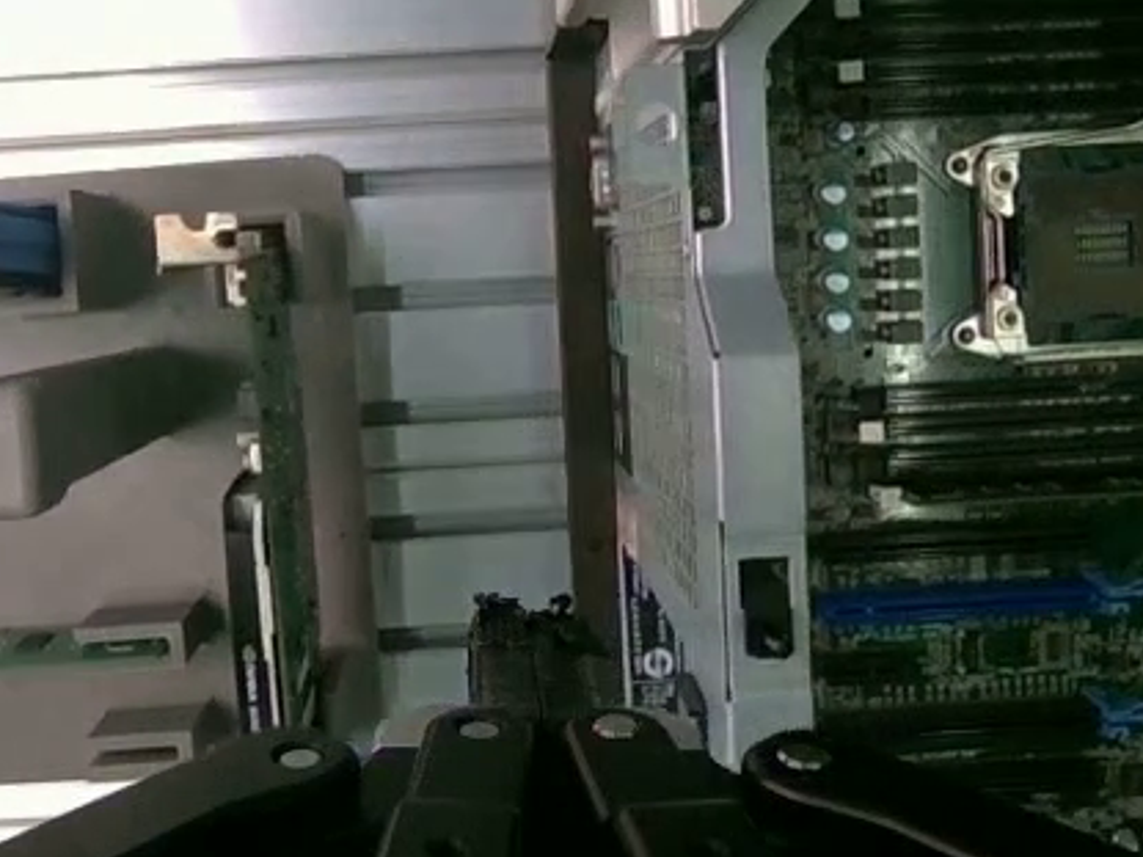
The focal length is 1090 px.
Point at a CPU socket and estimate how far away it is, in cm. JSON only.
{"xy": [1114, 232], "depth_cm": 35.5}
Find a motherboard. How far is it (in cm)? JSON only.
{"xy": [1070, 183], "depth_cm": 35.5}
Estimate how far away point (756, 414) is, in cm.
20.8
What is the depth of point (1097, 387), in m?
0.36
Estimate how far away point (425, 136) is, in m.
0.38
